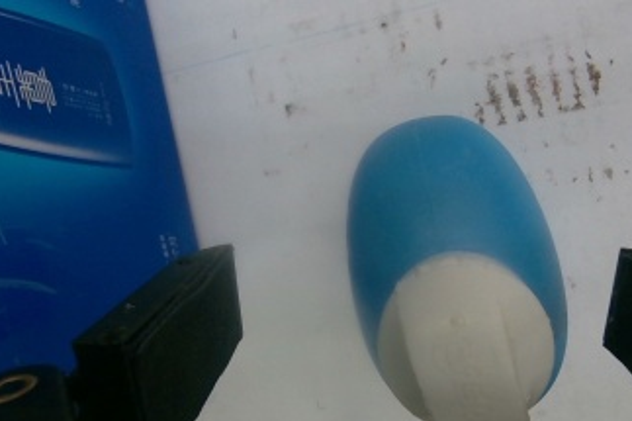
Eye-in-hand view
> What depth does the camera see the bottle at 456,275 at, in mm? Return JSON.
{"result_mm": 83}
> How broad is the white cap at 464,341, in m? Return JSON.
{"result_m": 0.032}
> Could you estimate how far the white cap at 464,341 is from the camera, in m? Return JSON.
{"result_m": 0.072}
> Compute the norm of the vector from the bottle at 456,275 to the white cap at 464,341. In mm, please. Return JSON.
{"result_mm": 15}
